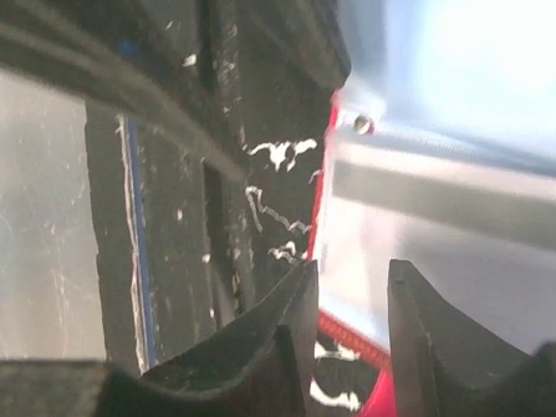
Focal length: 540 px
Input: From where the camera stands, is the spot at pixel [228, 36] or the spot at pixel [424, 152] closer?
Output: spot at pixel [424, 152]
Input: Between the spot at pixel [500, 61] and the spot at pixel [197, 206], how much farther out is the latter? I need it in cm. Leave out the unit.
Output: 14.0
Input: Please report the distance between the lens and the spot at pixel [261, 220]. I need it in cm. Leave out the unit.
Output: 23.3
